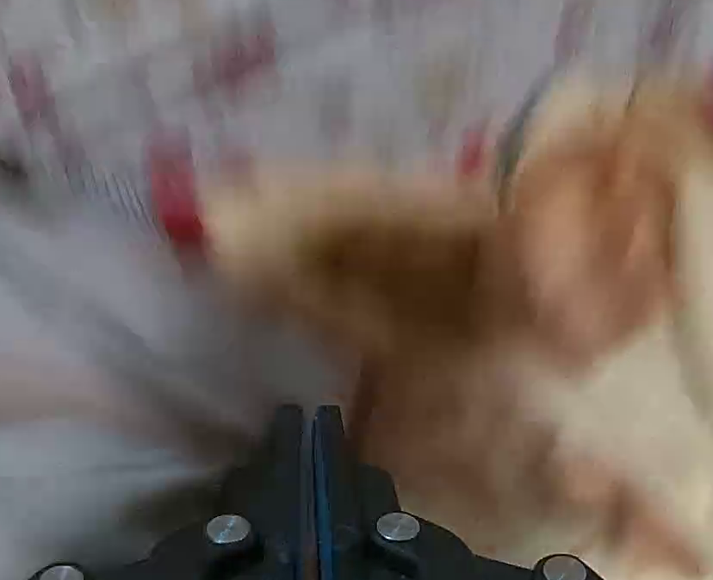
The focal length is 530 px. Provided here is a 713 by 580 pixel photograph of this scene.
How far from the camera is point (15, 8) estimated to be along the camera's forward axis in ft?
0.493

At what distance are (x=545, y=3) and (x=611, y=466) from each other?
0.177 meters

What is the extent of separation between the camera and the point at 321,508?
0.292 feet

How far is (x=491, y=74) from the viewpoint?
202 millimetres

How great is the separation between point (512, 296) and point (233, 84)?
12.7cm

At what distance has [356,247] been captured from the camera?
195 millimetres

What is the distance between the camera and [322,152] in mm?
211

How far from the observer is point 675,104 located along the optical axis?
0.179 m

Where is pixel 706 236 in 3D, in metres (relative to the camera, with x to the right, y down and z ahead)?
(0.127, -0.019, 0.161)

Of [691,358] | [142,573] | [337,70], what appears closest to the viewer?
[142,573]

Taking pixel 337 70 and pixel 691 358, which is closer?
pixel 691 358

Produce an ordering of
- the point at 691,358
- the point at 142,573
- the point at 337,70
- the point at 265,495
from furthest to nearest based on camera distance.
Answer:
1. the point at 337,70
2. the point at 691,358
3. the point at 265,495
4. the point at 142,573

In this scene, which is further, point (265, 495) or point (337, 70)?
point (337, 70)

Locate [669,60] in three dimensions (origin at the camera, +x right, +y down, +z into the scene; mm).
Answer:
(156, -109, 209)

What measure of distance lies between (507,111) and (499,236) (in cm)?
6.8

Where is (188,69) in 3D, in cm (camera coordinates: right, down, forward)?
(-6.1, -8.2, 17.8)

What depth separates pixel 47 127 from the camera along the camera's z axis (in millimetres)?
175

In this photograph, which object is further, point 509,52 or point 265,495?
point 509,52

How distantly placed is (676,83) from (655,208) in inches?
2.25

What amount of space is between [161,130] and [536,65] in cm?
15.7

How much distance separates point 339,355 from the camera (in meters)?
0.162

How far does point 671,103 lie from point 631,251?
70 mm

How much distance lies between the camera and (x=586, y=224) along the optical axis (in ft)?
0.576
